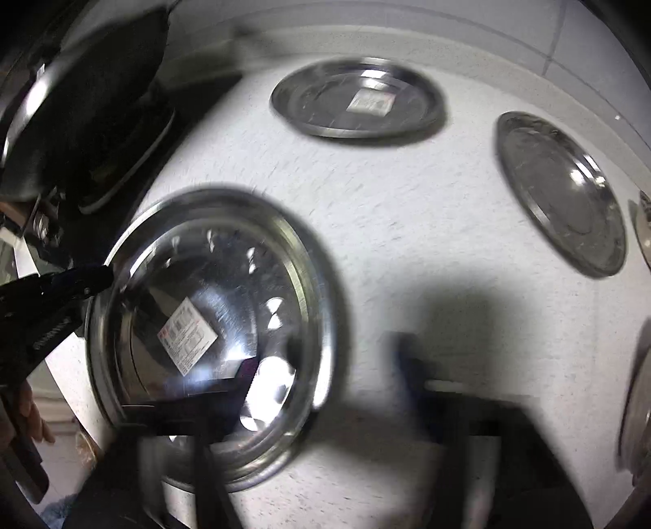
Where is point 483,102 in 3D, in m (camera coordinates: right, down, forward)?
(0.224, -0.246, 0.239)

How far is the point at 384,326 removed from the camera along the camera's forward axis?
0.162m

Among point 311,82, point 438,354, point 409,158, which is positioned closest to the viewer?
point 438,354

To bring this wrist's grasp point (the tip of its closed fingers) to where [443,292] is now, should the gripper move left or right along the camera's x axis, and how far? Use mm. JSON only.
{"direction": "right", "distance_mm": 84}

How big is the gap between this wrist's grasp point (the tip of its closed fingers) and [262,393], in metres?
0.060

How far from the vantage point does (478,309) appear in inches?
6.18

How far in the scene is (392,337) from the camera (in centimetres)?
15.9

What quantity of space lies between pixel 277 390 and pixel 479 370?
0.139 meters

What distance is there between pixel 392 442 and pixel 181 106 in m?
0.525

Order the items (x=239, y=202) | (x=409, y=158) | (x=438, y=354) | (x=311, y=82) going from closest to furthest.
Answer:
(x=438, y=354)
(x=239, y=202)
(x=409, y=158)
(x=311, y=82)

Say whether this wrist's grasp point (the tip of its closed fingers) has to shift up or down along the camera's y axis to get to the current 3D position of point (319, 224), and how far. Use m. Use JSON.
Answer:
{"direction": "up", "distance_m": 0.075}

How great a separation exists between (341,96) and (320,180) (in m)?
0.147

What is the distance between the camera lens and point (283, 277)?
164 mm

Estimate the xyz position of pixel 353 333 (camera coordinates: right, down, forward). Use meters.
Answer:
(0.018, 0.039, 0.163)

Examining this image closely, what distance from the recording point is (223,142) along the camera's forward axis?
23.9 cm

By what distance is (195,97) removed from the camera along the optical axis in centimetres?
30.7

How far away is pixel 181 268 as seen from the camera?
0.180 m

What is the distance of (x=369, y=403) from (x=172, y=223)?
0.214 meters

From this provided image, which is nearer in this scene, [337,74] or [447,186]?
[447,186]

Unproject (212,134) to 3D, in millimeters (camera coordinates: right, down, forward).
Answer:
(-140, -174, 249)

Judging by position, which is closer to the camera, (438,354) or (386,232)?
(438,354)

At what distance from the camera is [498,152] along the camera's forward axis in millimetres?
205

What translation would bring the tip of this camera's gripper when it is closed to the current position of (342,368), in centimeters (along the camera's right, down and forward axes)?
(1.0, 2.4, 2.6)

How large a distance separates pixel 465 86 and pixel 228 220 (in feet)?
1.254

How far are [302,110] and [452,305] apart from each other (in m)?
0.259

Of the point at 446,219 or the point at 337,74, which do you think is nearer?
the point at 446,219

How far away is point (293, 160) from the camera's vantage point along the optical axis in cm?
21.6
